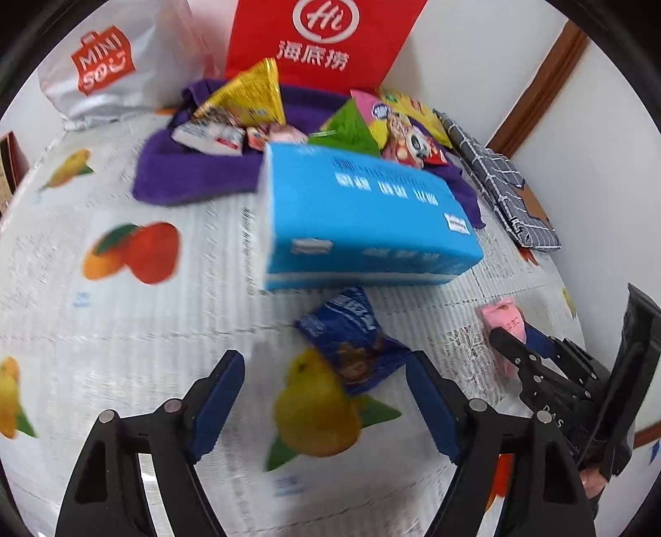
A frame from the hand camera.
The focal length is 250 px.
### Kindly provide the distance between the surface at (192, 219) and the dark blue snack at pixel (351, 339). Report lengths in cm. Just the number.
13.9

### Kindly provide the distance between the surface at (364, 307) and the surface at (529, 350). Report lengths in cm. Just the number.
13.8

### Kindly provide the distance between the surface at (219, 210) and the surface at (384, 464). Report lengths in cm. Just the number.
20.6

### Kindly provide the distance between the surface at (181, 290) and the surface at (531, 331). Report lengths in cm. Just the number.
28.6

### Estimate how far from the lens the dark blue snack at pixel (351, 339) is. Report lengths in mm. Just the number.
141

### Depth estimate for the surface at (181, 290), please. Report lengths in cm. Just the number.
13.9

